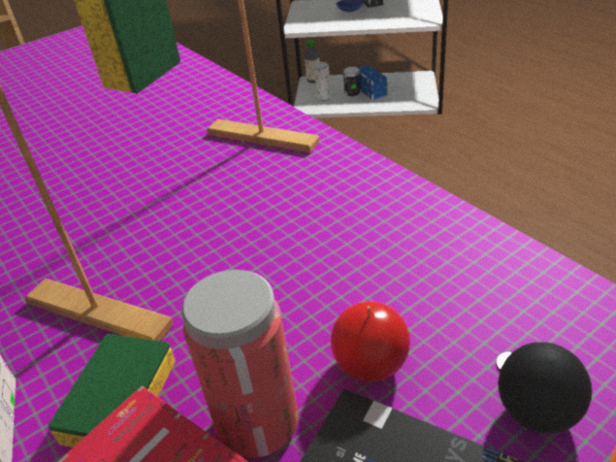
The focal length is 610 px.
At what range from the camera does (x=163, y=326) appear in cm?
57.2

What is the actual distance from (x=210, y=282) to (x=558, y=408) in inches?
10.17

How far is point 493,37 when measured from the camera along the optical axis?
2.631 meters

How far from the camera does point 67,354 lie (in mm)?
570

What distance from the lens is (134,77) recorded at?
1.737 feet

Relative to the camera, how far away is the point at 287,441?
47.2cm

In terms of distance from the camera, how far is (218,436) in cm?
47.0

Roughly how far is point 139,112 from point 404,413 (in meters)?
0.652

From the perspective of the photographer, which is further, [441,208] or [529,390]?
[441,208]

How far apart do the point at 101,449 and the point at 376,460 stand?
194 millimetres

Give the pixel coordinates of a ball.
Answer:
[544, 387]

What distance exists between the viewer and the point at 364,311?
1.626ft

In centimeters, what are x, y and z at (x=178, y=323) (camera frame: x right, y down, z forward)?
(-12.5, 8.9, 58.8)

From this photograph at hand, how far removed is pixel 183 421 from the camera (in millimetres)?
422

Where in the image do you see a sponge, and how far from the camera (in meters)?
[111, 383], 0.506 meters

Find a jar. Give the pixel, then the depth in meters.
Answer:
(242,361), 0.394 meters

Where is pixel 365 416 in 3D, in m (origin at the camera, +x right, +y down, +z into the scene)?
(0.045, 0.146, 0.478)

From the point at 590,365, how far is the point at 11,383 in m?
0.497

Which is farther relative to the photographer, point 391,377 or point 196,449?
point 391,377

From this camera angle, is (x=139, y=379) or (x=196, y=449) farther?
(x=139, y=379)
